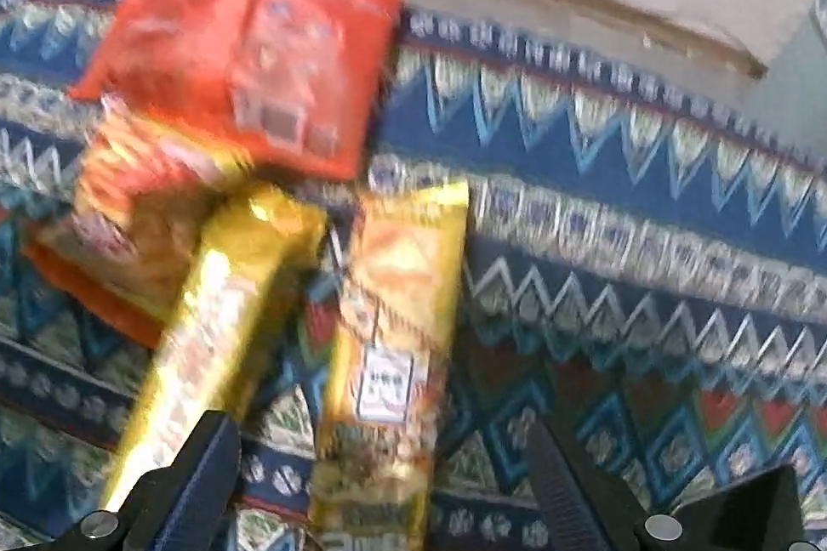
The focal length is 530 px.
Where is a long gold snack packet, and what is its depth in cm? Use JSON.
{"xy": [397, 303], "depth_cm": 17.9}
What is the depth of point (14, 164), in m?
0.210
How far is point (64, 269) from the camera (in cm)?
18.4
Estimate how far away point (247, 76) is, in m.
0.195
